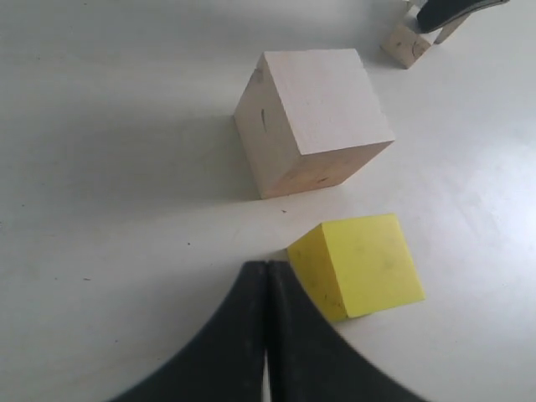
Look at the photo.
Prompt: Relative to the photo, should the yellow cube at (x=353, y=264) be pushed down or up so it arrives at the large pale wood cube at (x=311, y=121)?
Response: up

Prompt: In the picture, does the yellow cube at (x=353, y=264) sit to the left or to the right of the jaws of the gripper?
Response: right

Prompt: Which lateral direction increases the gripper's distance from the large pale wood cube at (x=311, y=121)?
Response: left

